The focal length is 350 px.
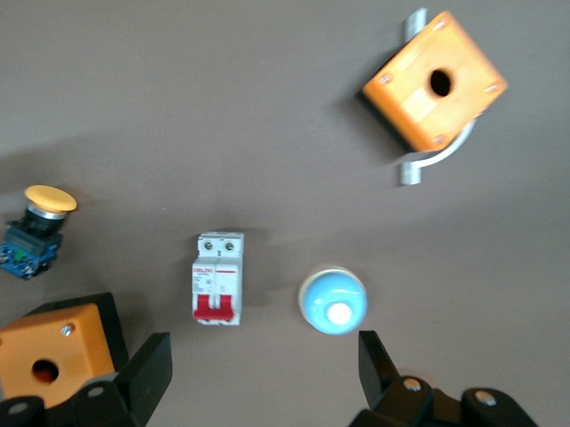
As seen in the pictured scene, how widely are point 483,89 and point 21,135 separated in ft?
1.30

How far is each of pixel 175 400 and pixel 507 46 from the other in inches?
18.75

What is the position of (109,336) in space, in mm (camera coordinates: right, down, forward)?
(-161, 110, 310)

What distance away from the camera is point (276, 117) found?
1.047 feet

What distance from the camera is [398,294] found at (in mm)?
348

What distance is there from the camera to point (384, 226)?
0.34 meters

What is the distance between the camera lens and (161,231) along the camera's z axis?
32.8cm

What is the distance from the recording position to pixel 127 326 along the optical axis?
0.34 metres

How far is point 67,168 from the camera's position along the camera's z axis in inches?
12.41

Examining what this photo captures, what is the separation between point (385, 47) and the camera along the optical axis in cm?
31.5

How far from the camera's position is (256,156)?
32.3 centimetres

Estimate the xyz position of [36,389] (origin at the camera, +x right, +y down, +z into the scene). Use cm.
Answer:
(-19.4, 13.5, 26.5)

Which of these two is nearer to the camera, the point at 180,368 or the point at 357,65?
the point at 357,65

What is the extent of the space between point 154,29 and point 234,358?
0.32 m

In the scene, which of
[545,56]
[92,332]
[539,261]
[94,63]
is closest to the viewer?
[92,332]

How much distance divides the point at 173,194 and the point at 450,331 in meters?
0.31

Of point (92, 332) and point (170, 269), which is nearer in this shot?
point (92, 332)

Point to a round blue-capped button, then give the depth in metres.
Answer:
(333, 300), 0.305 metres
